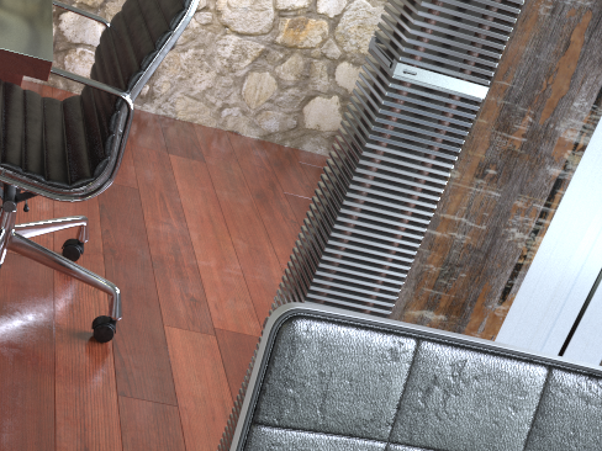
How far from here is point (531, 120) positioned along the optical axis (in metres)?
1.29

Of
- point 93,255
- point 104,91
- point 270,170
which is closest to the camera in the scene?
point 104,91

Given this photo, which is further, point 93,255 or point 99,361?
point 93,255

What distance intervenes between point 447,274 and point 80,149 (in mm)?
1298

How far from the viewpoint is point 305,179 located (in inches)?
166

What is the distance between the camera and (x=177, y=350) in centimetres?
270

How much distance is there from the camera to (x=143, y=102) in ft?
14.1

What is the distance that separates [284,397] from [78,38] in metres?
3.35

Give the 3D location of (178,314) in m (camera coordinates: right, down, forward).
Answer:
(-0.32, 0.24, 2.87)

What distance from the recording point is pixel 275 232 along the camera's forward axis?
3.62 metres

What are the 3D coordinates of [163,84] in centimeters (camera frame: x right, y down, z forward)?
(-54, -56, 427)

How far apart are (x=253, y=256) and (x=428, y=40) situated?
2.19m

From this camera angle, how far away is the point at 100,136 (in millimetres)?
2415

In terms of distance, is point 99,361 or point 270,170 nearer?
point 99,361

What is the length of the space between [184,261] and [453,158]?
1.97 metres

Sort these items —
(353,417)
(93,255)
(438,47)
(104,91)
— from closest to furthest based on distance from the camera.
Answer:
(353,417) → (438,47) → (104,91) → (93,255)

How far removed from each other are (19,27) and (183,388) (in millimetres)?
928

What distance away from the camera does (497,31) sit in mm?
1240

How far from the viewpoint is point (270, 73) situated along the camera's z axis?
14.3 ft

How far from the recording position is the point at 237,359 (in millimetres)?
2772

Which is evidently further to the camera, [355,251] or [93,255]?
[93,255]

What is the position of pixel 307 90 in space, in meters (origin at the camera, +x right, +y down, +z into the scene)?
(0.03, -0.54, 4.41)

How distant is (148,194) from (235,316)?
738 millimetres
